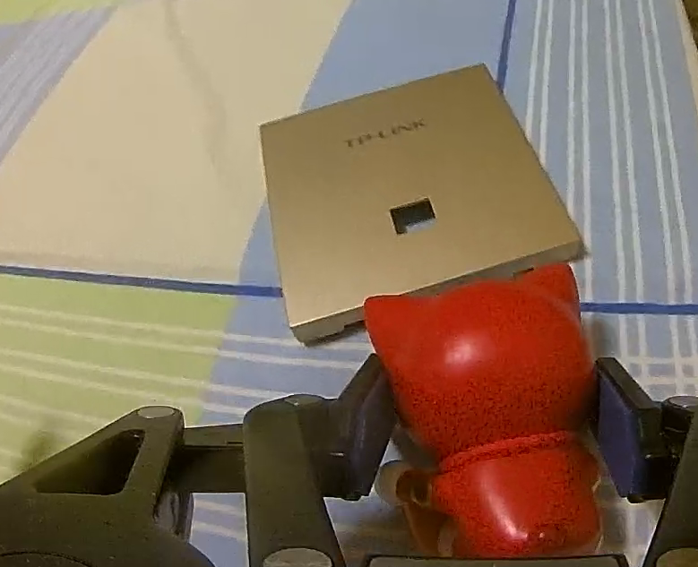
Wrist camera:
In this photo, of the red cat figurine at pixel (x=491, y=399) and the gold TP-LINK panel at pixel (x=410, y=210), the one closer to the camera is the red cat figurine.
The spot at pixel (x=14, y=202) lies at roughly 263 millimeters from the camera.
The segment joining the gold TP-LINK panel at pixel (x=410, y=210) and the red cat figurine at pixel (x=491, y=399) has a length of 100 millimeters.
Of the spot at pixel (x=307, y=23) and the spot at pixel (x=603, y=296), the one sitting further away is the spot at pixel (x=307, y=23).
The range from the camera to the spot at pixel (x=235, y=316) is 206 millimeters.
